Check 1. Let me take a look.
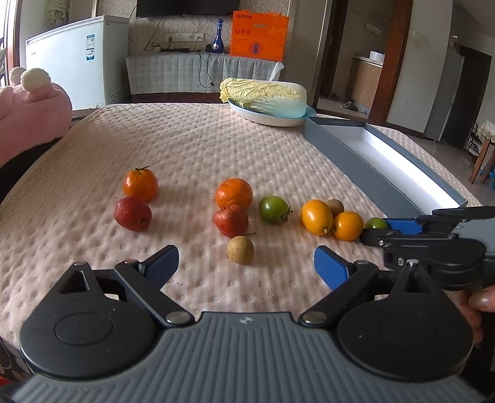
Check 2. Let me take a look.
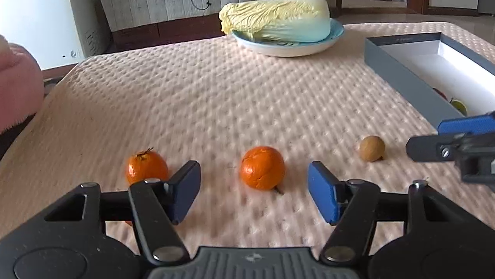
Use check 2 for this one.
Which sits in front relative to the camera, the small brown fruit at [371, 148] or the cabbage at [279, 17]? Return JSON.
{"result": "small brown fruit"}
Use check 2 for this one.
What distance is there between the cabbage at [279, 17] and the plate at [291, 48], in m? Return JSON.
{"result_m": 0.07}
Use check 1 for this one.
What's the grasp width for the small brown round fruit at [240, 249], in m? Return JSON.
{"result_m": 0.02}
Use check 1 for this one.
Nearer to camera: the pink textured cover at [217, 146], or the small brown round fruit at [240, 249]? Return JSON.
{"result": "small brown round fruit"}
